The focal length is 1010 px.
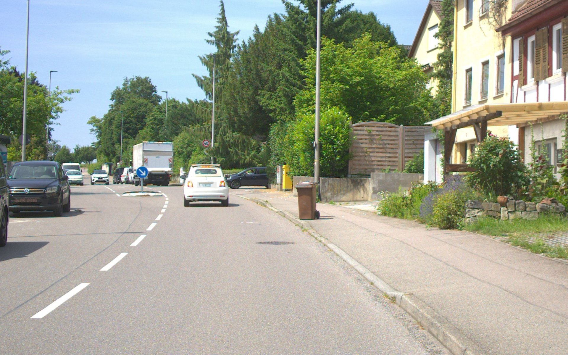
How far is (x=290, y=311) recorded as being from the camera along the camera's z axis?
10.4m

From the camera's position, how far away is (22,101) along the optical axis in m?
52.7

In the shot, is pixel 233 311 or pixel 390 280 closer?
pixel 233 311

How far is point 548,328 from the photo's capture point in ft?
27.7

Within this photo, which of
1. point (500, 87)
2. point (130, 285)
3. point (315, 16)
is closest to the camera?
point (130, 285)

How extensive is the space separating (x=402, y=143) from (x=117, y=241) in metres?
18.9

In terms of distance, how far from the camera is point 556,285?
11.1 meters

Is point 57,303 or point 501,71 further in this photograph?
point 501,71

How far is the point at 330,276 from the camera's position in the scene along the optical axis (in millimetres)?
13735

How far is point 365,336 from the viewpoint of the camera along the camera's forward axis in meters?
9.06

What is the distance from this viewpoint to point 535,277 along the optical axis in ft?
39.1

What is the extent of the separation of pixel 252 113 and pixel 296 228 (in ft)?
102

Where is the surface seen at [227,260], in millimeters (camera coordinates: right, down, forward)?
(-867, 1357, 16002)

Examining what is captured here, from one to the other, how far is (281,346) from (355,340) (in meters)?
0.72

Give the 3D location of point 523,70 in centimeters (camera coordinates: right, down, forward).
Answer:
(633, -270, 2654)

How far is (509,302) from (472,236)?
24.7 ft

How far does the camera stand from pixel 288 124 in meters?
50.7

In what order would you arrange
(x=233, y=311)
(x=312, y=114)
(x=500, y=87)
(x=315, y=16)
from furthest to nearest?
(x=315, y=16) > (x=312, y=114) > (x=500, y=87) > (x=233, y=311)

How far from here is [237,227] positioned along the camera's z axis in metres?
24.0

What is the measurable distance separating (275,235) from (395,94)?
69.1 ft

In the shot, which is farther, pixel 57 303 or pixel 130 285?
pixel 130 285

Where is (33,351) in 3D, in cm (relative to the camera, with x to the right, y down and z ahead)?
(-203, 144, 826)

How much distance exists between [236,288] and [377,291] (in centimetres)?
174
